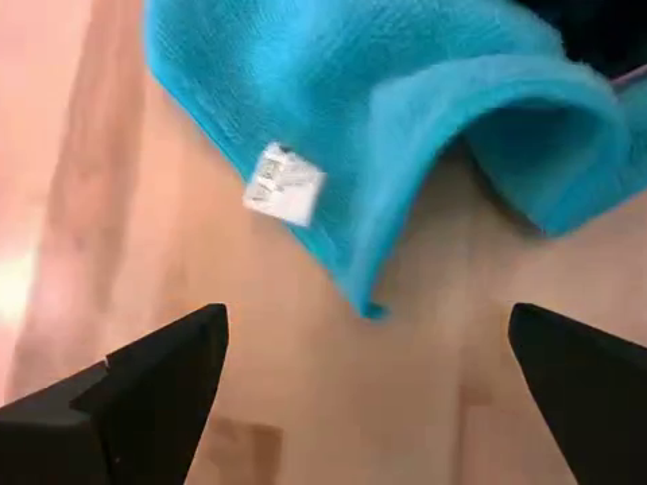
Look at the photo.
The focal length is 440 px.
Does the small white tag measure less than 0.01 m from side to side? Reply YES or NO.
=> NO
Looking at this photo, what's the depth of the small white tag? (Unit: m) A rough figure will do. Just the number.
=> 0.13
